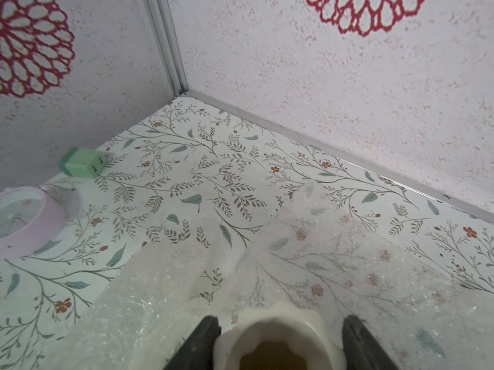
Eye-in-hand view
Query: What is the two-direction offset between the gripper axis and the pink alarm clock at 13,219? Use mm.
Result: Left 345 millimeters and down 64 millimeters
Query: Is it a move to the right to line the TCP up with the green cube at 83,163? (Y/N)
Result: N
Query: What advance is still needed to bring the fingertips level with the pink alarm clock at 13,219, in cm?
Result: 18.6 centimeters
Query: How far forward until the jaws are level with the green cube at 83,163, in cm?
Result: 27.4 centimeters
